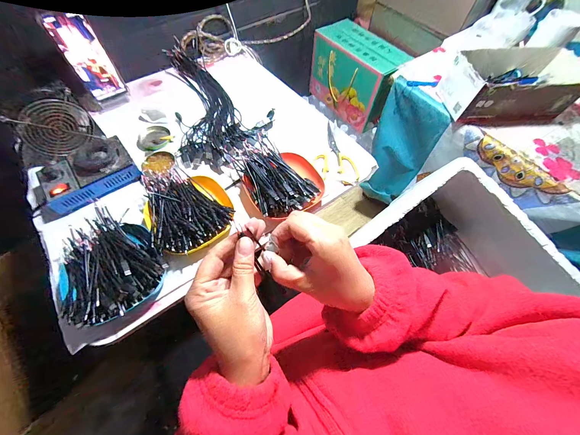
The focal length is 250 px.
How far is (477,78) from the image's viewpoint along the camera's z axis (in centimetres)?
49.4

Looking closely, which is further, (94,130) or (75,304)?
(94,130)

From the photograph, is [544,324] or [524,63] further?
[524,63]

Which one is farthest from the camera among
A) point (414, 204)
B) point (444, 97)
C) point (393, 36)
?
point (393, 36)

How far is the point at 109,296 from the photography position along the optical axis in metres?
0.344

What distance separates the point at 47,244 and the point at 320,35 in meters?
0.970

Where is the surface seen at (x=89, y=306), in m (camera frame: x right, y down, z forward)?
(-0.270, 0.119, 0.335)

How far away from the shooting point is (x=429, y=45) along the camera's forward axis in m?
0.795

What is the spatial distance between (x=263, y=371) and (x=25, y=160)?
609mm

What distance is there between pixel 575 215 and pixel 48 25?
1068 millimetres

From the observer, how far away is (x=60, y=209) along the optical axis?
43.5cm

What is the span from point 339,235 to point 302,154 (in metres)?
0.339

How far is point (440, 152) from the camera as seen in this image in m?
0.657

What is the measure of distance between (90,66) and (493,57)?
86.4 cm

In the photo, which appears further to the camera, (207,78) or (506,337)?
(207,78)

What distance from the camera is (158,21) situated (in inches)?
24.28

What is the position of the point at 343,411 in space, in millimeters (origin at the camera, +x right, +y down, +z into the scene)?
(49, 178, 229)

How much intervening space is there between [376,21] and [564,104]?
627 millimetres

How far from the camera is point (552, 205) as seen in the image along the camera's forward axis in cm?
51.2

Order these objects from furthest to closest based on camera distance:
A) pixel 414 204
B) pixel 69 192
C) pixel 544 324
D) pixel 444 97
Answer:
pixel 444 97, pixel 414 204, pixel 69 192, pixel 544 324

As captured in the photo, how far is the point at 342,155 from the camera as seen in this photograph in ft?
1.735

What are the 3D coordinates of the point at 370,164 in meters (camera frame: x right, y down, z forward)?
(0.172, -0.113, 0.533)

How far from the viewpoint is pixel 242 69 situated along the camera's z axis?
0.699 metres
